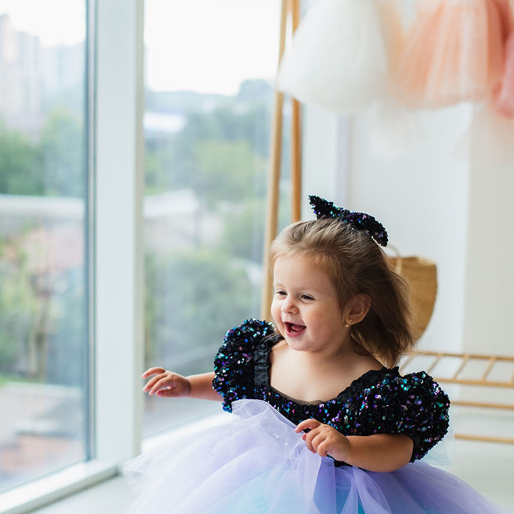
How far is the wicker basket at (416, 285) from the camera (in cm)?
278.1
